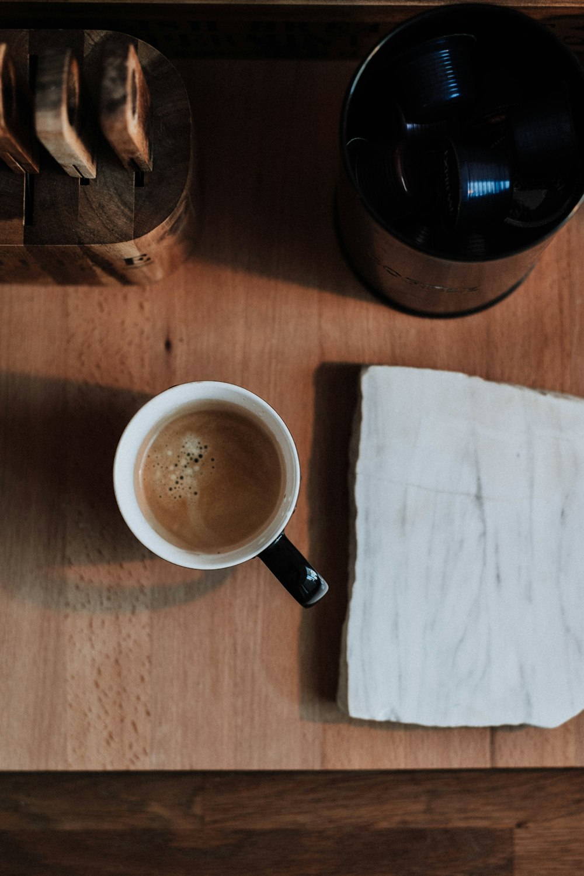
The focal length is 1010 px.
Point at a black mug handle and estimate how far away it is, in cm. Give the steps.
Position in the image: (294, 571)
Endpoints: (270, 545), (318, 599)
Apparent size = √((318 - 270)² + (599 - 545)²) = 72 px
Real size ≈ 2.8 cm
Depth = focal length · real size / apparent size = 1010 · 2.8 / 72 = 39.3 cm
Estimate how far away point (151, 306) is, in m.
0.45
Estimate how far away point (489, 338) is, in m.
0.45
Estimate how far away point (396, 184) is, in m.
0.39
